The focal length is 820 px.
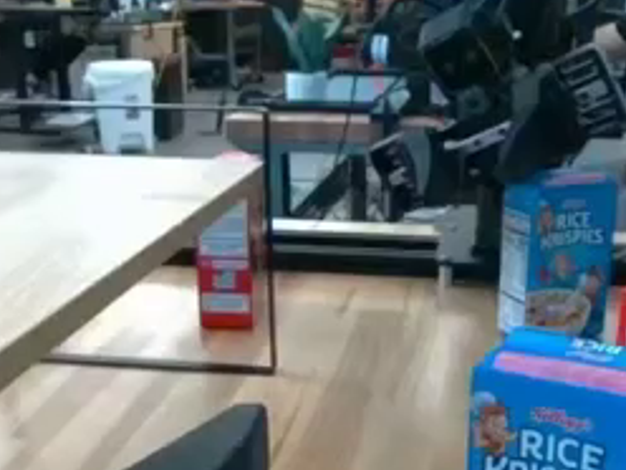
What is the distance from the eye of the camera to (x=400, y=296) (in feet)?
2.339

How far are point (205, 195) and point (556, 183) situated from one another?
261mm

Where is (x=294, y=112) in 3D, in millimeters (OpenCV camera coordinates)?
(-37, -278, 1927)

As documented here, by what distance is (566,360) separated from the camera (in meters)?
0.281

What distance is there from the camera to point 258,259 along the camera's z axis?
65.3 cm

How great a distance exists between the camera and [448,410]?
20.06 inches

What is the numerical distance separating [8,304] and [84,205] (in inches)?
5.45

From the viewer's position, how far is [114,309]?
70.8 cm

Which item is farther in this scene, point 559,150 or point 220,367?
point 220,367

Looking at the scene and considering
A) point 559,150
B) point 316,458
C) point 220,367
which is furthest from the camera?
point 220,367

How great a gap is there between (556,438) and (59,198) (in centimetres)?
28.8

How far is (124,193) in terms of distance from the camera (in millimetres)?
456

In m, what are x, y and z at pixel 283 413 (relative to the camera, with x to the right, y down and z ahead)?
(-0.017, 0.113, 0.516)

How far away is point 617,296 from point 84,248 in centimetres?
49.8

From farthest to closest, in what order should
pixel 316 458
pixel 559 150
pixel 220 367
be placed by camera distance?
pixel 220 367 → pixel 559 150 → pixel 316 458

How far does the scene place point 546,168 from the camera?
21.16 inches

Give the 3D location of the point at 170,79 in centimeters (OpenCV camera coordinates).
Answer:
(-69.5, -76.6, 426.8)

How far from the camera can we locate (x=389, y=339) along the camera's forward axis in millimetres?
624

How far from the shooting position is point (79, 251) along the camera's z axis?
1.158 feet

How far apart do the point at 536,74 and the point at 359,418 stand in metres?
0.246

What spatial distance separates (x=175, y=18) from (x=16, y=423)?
12.601ft
